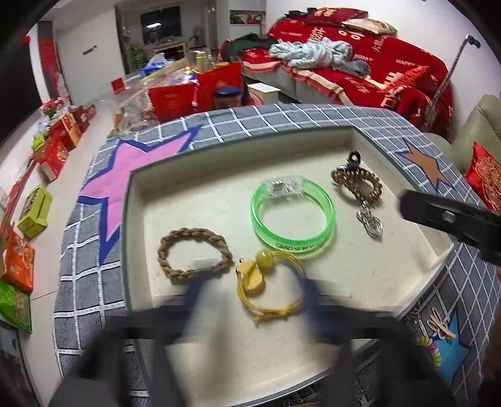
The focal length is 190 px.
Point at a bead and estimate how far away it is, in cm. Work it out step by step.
Position in the image: (265, 260)
Endpoints: (262, 250), (266, 269)
Span in the image = sqrt((266 - 262)**2 + (269 - 250)**2) = 19 px
Actual span ~ 1.5 cm
Depth = focal length * actual span / span in the image = 190 * 1.5 / 19 = 15.0 cm
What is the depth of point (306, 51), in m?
1.02
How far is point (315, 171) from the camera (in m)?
0.21
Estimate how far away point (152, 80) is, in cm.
64.4
